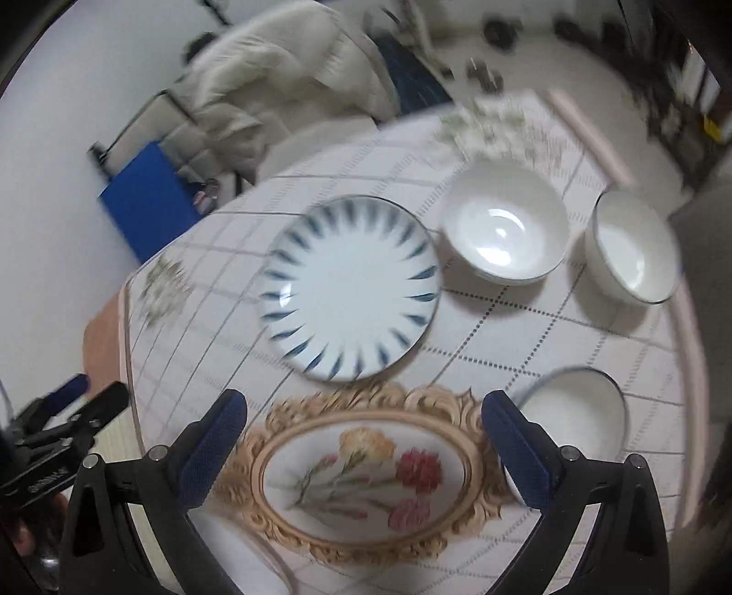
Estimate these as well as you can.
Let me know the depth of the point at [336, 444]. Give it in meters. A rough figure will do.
Estimated at 0.25 m.

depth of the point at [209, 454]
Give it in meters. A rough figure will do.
Estimated at 0.07 m.

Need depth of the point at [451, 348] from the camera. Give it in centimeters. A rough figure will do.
I'd estimate 24 cm.

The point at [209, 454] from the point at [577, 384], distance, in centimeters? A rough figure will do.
Looks like 26 cm.

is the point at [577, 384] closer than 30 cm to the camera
Yes.

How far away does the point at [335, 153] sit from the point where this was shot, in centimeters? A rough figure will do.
Looks like 32 cm.

